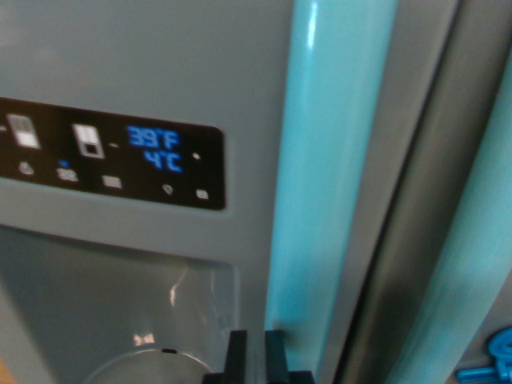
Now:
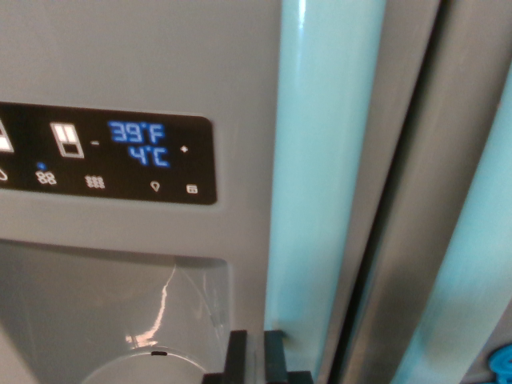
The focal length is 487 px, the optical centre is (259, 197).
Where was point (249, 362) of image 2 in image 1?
on the gripper
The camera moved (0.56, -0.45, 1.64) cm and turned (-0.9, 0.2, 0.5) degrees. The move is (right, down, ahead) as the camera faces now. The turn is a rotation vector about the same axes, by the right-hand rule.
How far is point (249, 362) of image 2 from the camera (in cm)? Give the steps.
Same point in image 1: it moves with the camera, so can't triangulate
Depth ≈ 12.9 cm
